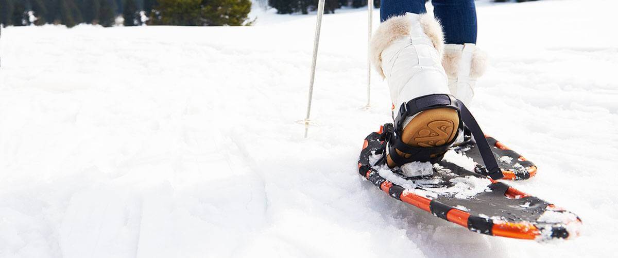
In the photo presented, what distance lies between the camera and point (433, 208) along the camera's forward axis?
95 cm

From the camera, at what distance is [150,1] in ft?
81.9

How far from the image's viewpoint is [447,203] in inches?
39.6

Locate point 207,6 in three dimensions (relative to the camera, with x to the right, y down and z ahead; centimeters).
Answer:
(-564, -678, 2070)

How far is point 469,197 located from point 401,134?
0.26 m

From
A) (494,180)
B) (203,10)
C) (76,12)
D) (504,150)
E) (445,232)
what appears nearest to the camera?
(445,232)

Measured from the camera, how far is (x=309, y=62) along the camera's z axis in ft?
12.0

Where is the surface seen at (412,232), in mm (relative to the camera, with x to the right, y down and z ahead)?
(282, 280, 1014)

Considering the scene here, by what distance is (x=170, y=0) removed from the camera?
69.5ft

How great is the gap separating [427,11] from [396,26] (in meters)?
0.21

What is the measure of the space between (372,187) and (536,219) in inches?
21.1

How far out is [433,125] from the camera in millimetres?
1074

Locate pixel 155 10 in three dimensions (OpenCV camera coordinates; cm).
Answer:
(-914, -703, 2220)

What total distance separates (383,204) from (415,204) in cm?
18

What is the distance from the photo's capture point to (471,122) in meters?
1.12

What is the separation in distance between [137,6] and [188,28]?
24058 mm

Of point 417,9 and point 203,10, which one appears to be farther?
point 203,10

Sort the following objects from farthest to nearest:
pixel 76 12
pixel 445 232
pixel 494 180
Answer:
pixel 76 12
pixel 494 180
pixel 445 232

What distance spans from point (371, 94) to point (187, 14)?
67.0ft

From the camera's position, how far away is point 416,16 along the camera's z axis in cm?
131

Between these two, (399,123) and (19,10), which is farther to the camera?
(19,10)

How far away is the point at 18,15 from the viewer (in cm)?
2273

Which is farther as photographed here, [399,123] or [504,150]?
[504,150]
